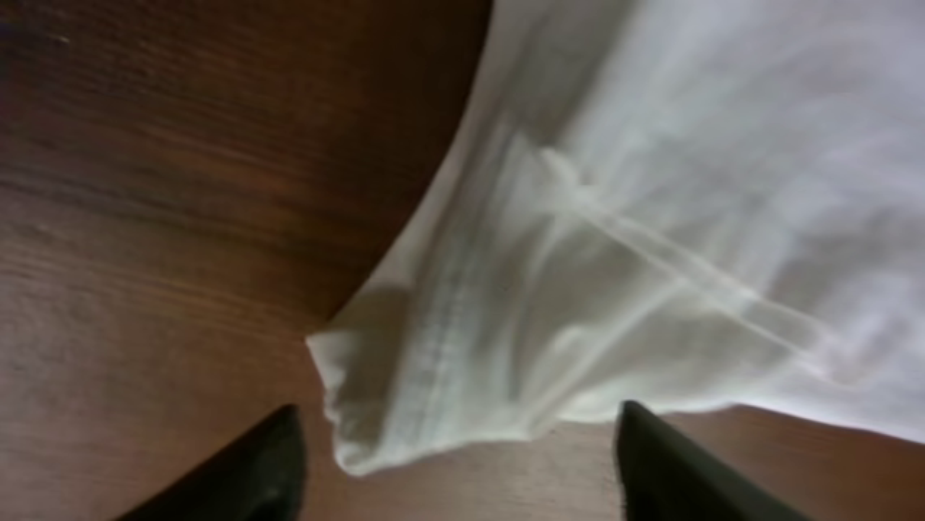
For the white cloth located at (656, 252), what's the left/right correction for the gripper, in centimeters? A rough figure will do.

Right 6 cm.

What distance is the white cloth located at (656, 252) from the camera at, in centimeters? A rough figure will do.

14 cm.

